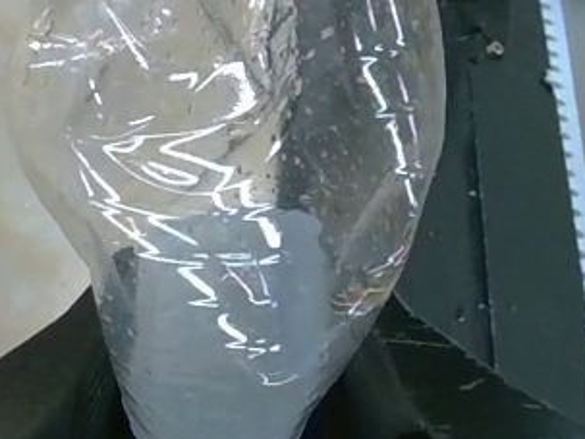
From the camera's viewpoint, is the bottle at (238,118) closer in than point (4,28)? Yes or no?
yes
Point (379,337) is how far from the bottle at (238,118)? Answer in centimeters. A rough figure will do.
~3 cm
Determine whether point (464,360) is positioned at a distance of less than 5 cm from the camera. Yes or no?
no
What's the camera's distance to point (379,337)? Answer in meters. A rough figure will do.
~0.10 m
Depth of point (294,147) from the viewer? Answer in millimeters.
~88 mm
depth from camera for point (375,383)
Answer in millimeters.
~93 mm
